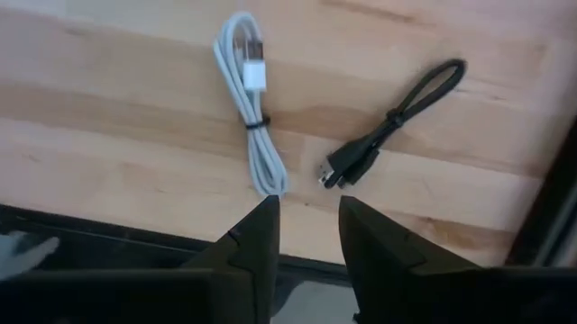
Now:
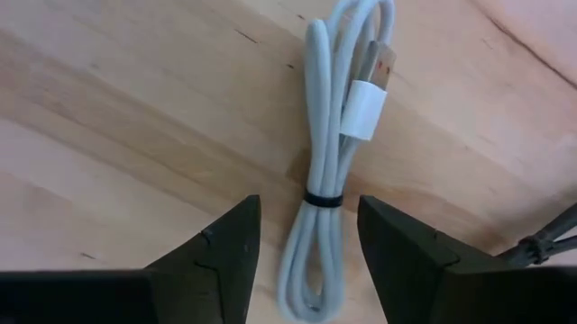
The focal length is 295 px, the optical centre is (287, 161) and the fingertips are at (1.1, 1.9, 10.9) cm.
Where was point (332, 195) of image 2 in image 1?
[255, 121]
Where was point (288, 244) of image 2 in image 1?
[248, 156]
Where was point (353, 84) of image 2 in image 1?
[242, 65]
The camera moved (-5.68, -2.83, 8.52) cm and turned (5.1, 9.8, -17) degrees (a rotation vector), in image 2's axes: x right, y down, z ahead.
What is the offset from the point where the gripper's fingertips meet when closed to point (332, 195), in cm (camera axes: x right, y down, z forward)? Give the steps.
Match in image 1: (255, 121)
Lens distortion: small
Without the rotation = (255, 121) rotated by (-5.1, -9.8, 17) degrees = (213, 131)
Parallax in x = 213 − 332 = -119 px
Pixels from centre = 213 − 287 = -74 px
Depth = (focal length × move right − pixels from centre × move ahead) ÷ parallax = (295 × (-5.68) − (-74) × 8.52) ÷ (-119) = (-1675.6 − (-630.48)) ÷ (-119) = -1045.12 ÷ (-119) = 8.8 cm
Right of the camera = (x − centre x) × depth ÷ focal length = (332 − 287) × 8.8 ÷ 295 = 1.3 cm
Down from the camera = (y − centre y) × depth ÷ focal length = (195 − 161) × 8.8 ÷ 295 = 1.0 cm
From the fingertips = (right, down, depth) − fingertips = (1.3, 1.0, 8.8) − (1.1, 1.9, 10.9) = (0.2, -0.9, -2.1) cm
Would closing now pinch that exact spot? maybe
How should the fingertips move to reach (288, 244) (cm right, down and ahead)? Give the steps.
Match in image 1: (248, 156)
Lens distortion: small
Without the rotation = (248, 156) rotated by (-5.1, -9.8, 17) degrees = (195, 163)
Parallax in x = 195 − 288 = -93 px
Pixels from centre = 195 − 287 = -92 px
Depth = (focal length × move right − pixels from centre × move ahead) ÷ parallax = (295 × (-5.68) − (-92) × 8.52) ÷ (-93) = (-1675.6 − (-783.84)) ÷ (-93) = -891.76 ÷ (-93) = 9.6 cm
Right of the camera = (x − centre x) × depth ÷ focal length = (288 − 287) × 9.6 ÷ 295 = 0.0 cm
Down from the camera = (y − centre y) × depth ÷ focal length = (244 − 161) × 9.6 ÷ 295 = 2.7 cm
From the fingertips = (right, down, depth) − fingertips = (0.0, 2.7, 9.6) − (1.1, 1.9, 10.9) = (-1.1, 0.8, -1.3) cm
Would closing now pinch that exact spot? yes
